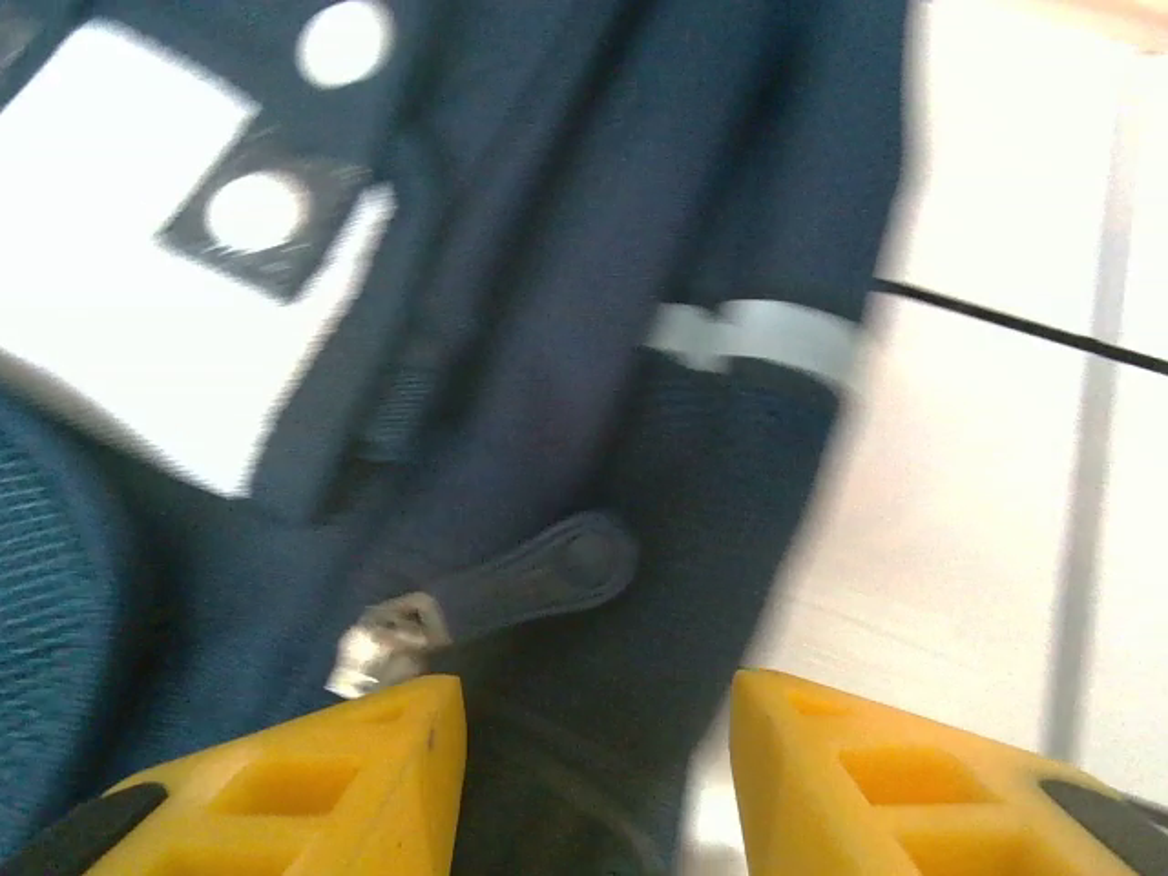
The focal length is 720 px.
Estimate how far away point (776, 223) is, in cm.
11.7
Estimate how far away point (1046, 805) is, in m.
0.059
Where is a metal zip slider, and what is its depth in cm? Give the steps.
Location: (577, 564)
Opposite edges: (331, 674), (632, 540)
Size in pixels = √((632 - 331)² + (674 - 540)²) = 329 px
Real size ≈ 4.7 cm
Depth = focal length · real size / size in pixels = 720 · 4.7 / 329 = 10.3 cm
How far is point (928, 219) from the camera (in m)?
0.182
